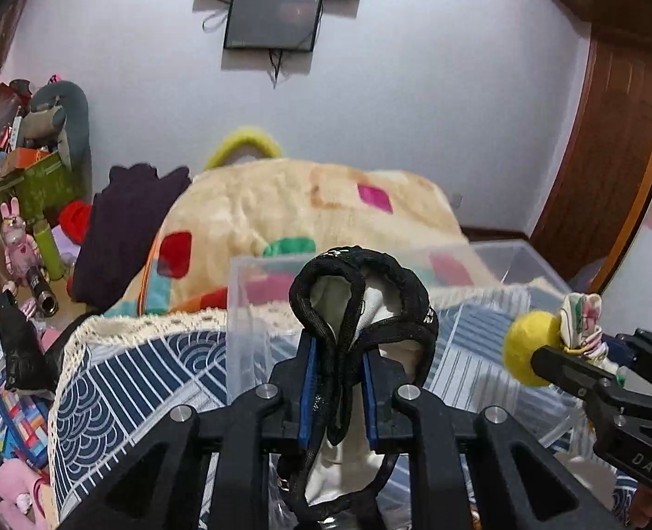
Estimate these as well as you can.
Input: How far away from the viewer does the spot at x=277, y=237 sit?
Output: 51.5 cm.
Input: How far away from the viewer does the spot at x=468, y=204 sit?
Output: 173.8 cm.
Input: How far away from the viewer does the spot at x=411, y=244 sit?
Output: 56.3 cm.
